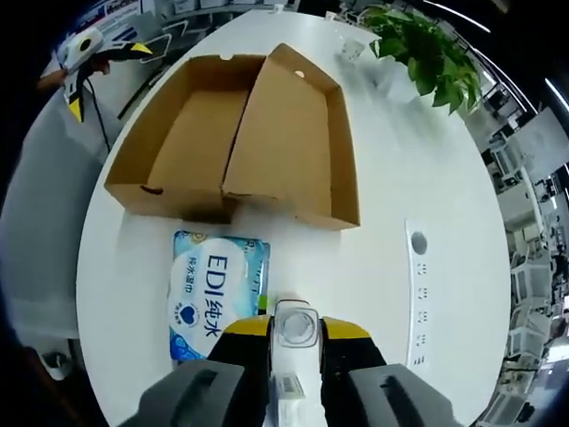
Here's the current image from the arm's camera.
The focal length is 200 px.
| lens-to-surface at (445, 337) distance | 217 mm |
| distance from camera to the surface at (434, 133) | 426 mm |
| lens-to-surface at (234, 69) distance | 291 mm |
| the surface at (386, 79) camera range | 399 mm |
| range the surface at (357, 273) to the surface at (386, 79) | 521 mm |
